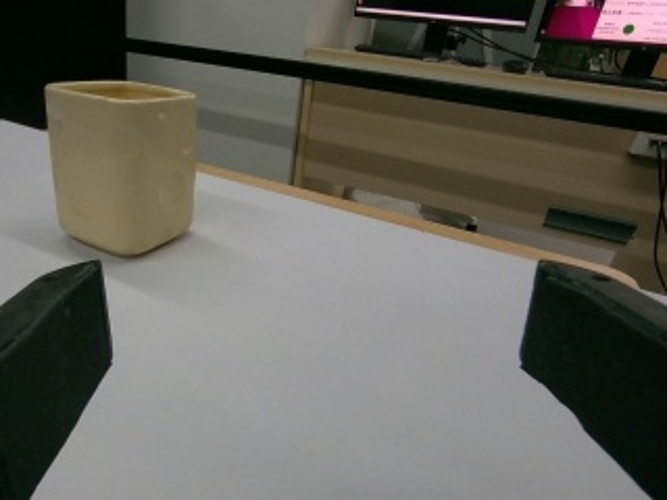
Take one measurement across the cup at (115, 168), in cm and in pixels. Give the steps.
Real span: about 9.6 cm
Opposite edges: (53, 168), (194, 168)
Span in pixels = 194 - 53 = 141 px
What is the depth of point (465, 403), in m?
0.222
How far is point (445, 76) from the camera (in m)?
1.254
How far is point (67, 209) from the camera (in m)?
0.319
